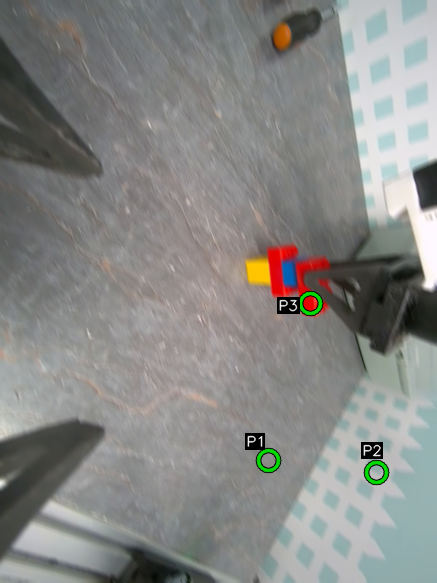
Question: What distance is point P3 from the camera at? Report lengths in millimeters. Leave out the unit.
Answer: 288

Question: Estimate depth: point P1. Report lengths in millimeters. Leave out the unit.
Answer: 435

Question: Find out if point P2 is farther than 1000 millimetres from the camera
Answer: no

